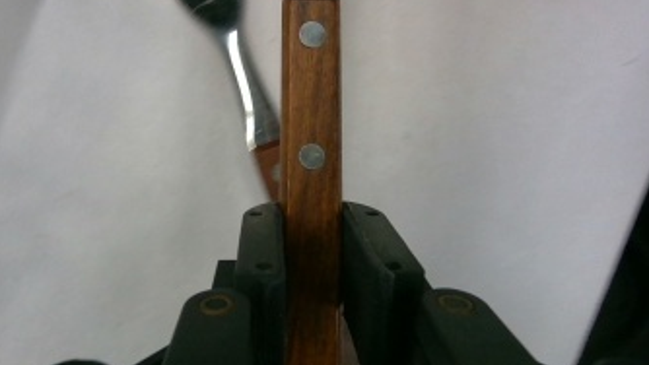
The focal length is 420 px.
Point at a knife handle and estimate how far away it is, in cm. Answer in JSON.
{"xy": [311, 78], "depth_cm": 8.3}
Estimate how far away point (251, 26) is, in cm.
14.2
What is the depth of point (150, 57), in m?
0.140
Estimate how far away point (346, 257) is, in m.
0.087
